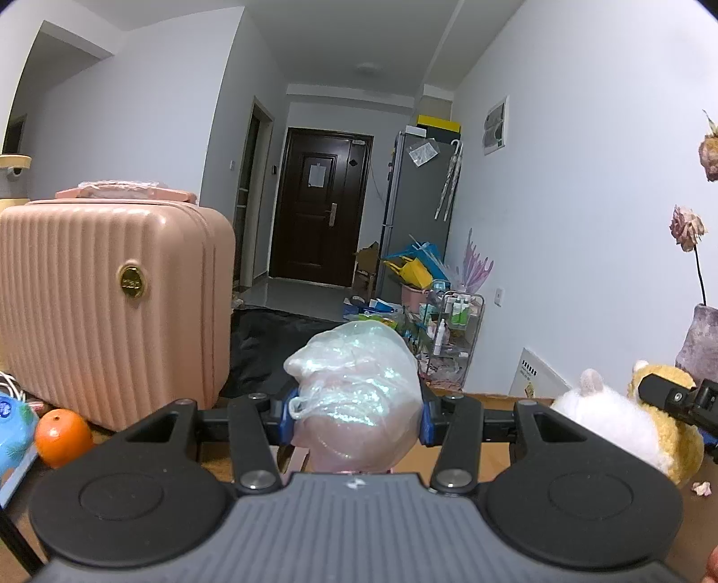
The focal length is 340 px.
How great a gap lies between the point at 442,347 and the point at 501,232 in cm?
75.2

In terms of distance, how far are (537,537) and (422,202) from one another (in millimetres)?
2886

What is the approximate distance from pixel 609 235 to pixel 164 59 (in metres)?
3.215

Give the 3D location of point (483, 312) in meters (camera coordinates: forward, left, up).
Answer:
(1.838, -0.725, -0.073)

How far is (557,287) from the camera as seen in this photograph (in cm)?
113.2

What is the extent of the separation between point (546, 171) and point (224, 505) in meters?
1.587

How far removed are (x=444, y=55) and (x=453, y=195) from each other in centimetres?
133.1

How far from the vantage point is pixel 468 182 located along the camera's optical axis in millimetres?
2380

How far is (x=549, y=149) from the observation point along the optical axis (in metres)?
1.207

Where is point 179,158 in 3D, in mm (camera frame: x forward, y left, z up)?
(2163, 1374, 1089)

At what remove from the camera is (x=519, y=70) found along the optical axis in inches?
57.05

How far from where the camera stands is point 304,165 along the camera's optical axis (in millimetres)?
4339

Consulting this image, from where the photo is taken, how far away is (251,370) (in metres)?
1.025

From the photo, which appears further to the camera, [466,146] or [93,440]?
[466,146]

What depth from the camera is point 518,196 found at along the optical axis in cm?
152.4

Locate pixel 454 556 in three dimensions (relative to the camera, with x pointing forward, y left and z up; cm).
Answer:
(3.9, -1.5, -3.9)

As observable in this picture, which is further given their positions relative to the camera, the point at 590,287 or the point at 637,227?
the point at 590,287

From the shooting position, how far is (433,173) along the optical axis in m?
2.678

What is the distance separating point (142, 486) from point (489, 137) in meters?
2.336

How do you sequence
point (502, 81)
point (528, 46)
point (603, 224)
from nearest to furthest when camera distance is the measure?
1. point (603, 224)
2. point (528, 46)
3. point (502, 81)

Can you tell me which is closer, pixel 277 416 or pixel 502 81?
pixel 277 416

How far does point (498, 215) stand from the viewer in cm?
177.9

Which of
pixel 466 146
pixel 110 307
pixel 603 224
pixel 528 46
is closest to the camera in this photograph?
pixel 110 307
